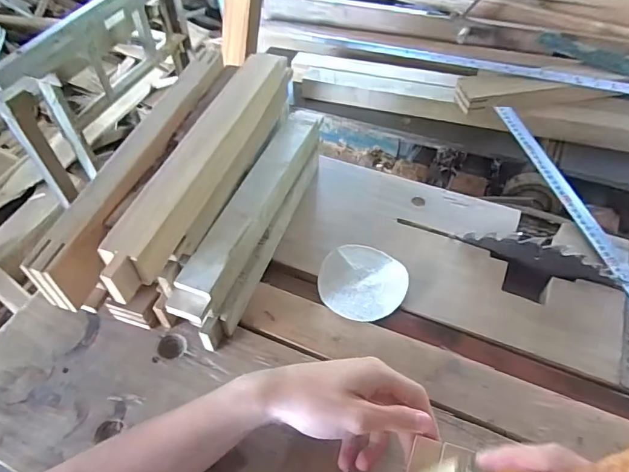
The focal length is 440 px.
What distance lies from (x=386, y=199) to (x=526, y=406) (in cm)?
28.3

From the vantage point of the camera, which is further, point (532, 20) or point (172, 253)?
point (532, 20)

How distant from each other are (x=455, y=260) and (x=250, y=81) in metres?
0.294

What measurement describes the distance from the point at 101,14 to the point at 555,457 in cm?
144.3

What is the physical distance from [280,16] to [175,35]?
72.1 centimetres

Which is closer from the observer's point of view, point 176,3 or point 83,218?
point 83,218

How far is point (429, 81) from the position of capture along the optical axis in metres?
0.827

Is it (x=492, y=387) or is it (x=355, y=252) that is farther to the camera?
(x=355, y=252)

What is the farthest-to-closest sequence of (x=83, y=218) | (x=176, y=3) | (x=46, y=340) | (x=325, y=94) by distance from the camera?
(x=176, y=3) → (x=325, y=94) → (x=46, y=340) → (x=83, y=218)

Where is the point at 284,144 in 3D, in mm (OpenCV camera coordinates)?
(-35, -103, 528)

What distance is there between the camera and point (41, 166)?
53.71 inches

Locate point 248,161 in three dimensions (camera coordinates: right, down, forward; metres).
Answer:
(-0.074, -0.081, 0.507)

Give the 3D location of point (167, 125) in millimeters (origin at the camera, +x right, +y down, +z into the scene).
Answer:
(-154, -113, 472)

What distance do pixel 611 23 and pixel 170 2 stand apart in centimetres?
128.5

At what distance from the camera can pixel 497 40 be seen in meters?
0.903

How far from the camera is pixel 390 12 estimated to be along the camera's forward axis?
38.15 inches

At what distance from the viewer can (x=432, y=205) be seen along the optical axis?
561mm

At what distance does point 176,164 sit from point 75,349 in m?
0.216

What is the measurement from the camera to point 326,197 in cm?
57.0

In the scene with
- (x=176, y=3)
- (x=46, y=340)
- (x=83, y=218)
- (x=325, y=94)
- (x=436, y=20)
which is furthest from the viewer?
(x=176, y=3)

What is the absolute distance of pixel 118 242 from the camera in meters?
0.339

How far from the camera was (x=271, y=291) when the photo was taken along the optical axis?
472 millimetres

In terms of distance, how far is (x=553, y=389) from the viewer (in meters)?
0.403
